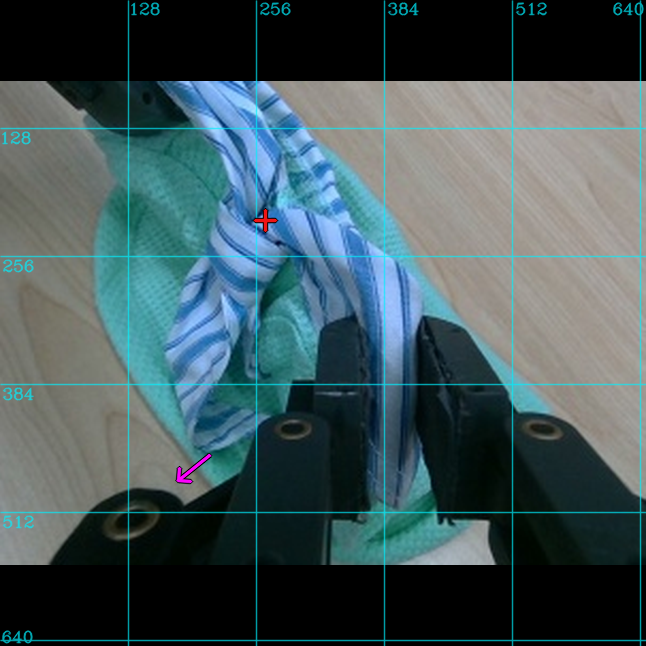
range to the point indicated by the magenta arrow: 14.6 centimetres
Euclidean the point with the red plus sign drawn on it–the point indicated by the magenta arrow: 9.3 centimetres
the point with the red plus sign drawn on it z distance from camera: 9.4 centimetres
